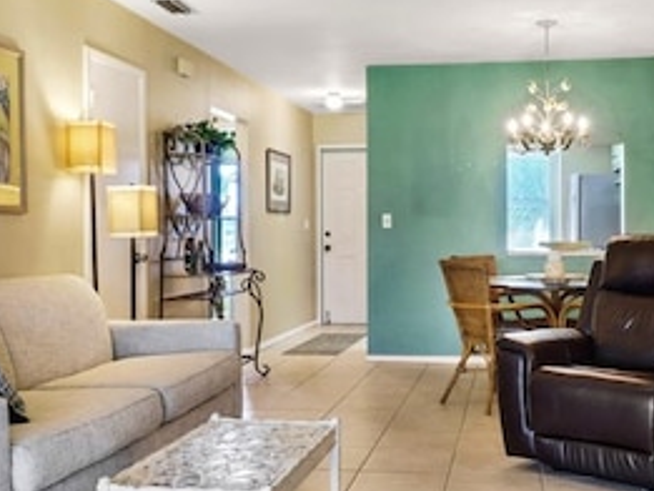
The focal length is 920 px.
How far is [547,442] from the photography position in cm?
388

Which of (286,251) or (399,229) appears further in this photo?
(286,251)

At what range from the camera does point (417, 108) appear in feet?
24.3

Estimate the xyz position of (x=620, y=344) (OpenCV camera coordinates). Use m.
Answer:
(1.32, 0.45, 4.16)

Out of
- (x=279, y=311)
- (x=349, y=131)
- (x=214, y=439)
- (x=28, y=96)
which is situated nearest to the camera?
(x=214, y=439)

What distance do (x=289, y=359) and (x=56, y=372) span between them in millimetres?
3935

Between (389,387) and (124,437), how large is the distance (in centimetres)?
342

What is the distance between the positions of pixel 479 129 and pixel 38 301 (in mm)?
4368

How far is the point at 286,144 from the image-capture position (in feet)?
30.3

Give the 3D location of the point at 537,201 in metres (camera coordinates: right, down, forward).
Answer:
(1.65, -0.34, 7.27)

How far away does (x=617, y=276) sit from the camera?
4.37 m

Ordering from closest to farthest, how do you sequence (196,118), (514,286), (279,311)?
(514,286) < (196,118) < (279,311)

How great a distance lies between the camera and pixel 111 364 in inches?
159

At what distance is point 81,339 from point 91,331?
0.40 feet

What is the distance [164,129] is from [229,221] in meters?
1.27

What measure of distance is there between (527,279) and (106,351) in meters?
2.84

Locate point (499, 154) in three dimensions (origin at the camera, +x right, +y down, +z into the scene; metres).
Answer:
(1.35, -0.71, 7.27)

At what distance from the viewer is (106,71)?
528 cm

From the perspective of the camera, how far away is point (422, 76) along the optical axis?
7.39 meters

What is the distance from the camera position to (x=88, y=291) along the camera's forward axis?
14.3 feet

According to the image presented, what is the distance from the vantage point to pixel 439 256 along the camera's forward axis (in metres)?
7.41

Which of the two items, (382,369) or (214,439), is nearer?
(214,439)

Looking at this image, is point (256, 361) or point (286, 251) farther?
point (286, 251)
